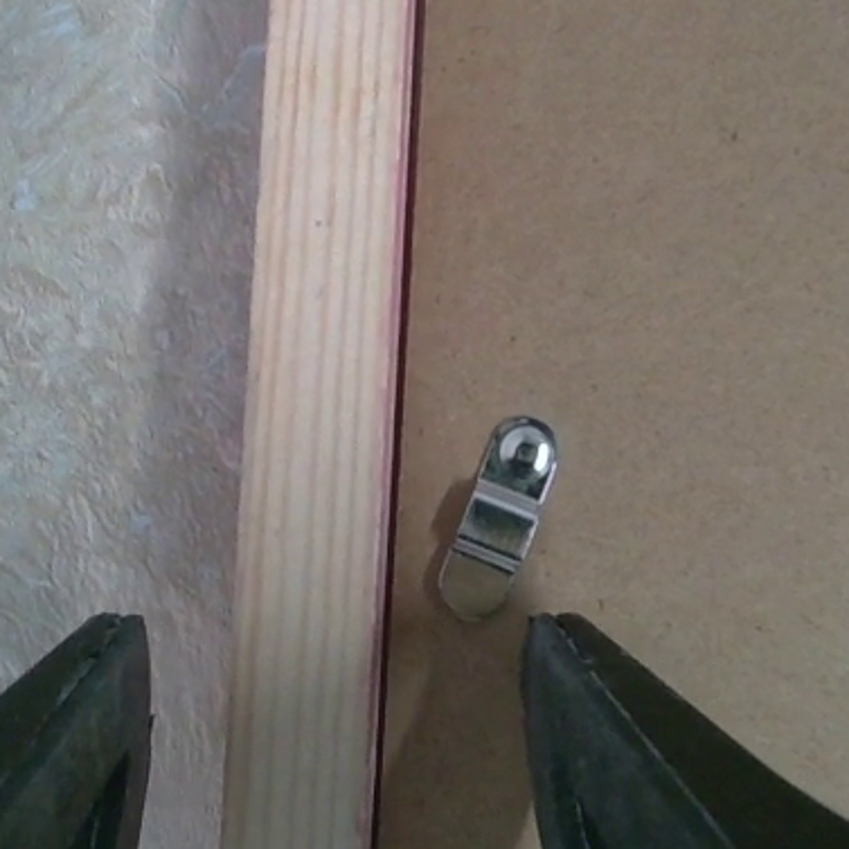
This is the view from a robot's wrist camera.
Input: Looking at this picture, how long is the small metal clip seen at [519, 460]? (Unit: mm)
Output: 25 mm
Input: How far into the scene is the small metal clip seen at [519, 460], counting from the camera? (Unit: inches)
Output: 4.0 in
